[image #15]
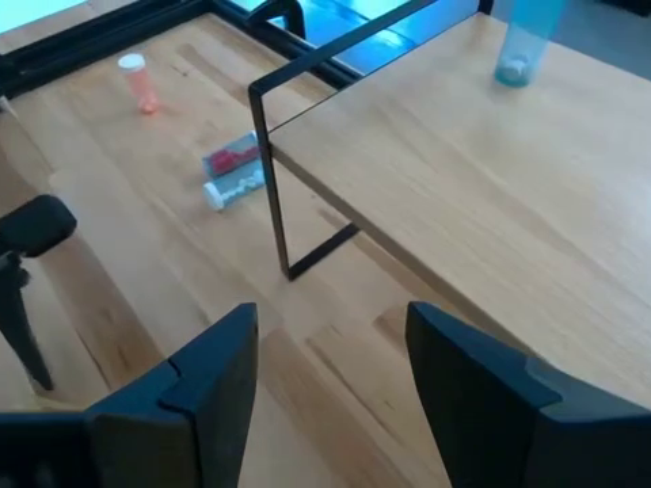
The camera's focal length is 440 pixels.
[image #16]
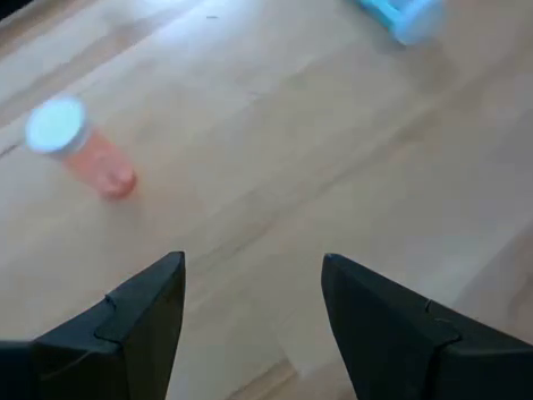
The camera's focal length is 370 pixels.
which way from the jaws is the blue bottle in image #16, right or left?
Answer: right
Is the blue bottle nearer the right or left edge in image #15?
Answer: right
